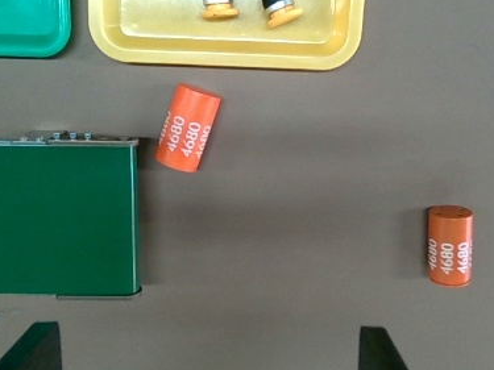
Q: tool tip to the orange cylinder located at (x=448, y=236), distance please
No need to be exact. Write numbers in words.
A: Forty-four centimetres
